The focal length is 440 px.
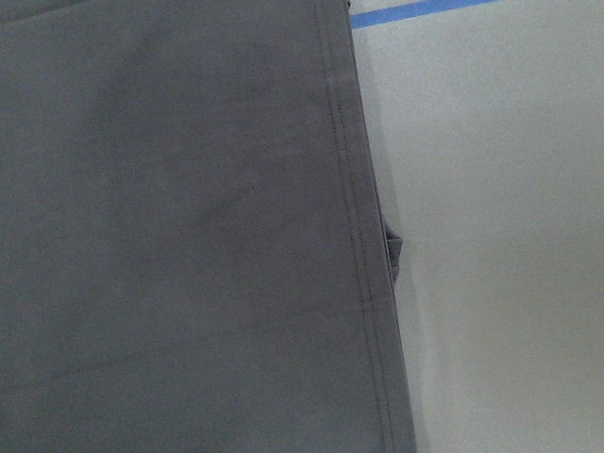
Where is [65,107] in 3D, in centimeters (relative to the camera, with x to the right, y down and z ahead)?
(-17.9, -8.9, 32.8)

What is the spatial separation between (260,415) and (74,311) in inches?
6.05

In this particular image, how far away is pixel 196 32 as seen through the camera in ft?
1.047

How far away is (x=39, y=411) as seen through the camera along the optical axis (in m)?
0.313

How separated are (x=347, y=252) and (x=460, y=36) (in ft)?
0.541

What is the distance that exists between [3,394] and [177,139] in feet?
0.742

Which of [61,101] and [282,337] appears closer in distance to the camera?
[282,337]

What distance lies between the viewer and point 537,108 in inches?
11.26

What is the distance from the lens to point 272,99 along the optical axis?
1.009ft

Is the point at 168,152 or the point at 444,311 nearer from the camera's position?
the point at 444,311

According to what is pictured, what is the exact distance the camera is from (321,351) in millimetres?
291

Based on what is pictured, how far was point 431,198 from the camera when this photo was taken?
0.953 ft

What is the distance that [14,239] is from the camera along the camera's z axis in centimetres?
32.5

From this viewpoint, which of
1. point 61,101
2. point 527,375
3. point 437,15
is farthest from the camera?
point 61,101

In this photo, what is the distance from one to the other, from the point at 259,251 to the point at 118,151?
0.129 m

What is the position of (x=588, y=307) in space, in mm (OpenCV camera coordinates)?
(180, 52, 275)

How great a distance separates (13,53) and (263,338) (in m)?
0.291

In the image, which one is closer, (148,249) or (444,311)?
(444,311)

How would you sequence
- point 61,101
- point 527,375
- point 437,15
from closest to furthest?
point 527,375
point 437,15
point 61,101

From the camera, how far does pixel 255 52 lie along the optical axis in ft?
1.022

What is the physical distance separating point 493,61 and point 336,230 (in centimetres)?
15.4

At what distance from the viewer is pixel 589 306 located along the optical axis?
0.275 metres

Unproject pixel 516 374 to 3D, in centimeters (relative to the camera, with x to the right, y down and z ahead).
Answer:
(13.6, 9.5, 27.7)
